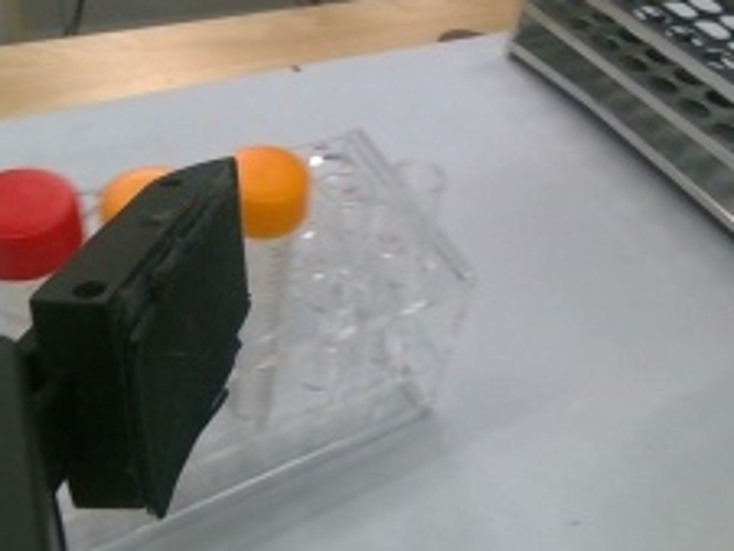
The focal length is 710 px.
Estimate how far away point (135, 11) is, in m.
1.736
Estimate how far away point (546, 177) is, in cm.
38.0
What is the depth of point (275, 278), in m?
0.173
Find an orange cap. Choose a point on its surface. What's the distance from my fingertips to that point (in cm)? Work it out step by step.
Where the fingertips would meet: pixel (486, 205), depth ≈ 11.2 cm
Orange cap: pixel (272, 171), depth ≈ 15.8 cm
Forward = object depth - fingertip depth = 15.8 - 11.2 = 4.6 cm
Right of the fingertips ≈ -4.4 cm
Down from the fingertips ≈ -0.7 cm
Straight-line distance = sqrt(forward^2 + right^2 + down^2) = sqrt(4.6^2 + (-4.4)^2 + (-0.7)^2) = 6.4 cm
